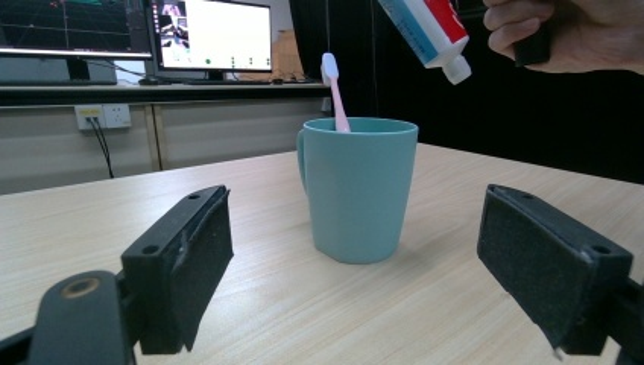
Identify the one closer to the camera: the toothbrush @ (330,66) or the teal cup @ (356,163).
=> teal cup
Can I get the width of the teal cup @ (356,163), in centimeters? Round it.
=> 8
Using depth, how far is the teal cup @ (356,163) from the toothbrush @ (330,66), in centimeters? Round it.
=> 12
